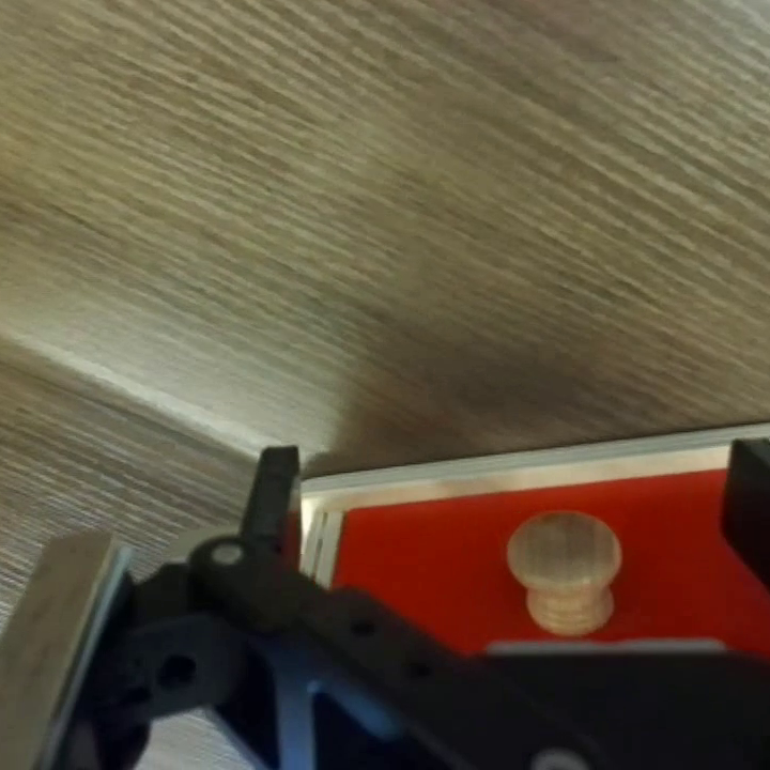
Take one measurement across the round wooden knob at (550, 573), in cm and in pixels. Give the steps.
Real span ≈ 2.2 cm
Edge pixels: (510, 573), (617, 573)
Apparent span = 617 - 510 = 107 px
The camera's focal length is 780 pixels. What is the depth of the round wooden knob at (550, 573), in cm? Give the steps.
Distance = focal length · real span / apparent span = 780 · 2.2 / 107 = 16.0 cm
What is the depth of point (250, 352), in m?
0.219
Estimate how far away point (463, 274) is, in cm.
20.1
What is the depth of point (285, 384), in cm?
22.3
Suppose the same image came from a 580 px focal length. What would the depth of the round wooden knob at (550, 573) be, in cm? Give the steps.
Distance = focal length · real span / apparent span = 580 · 2.2 / 107 = 11.9 cm
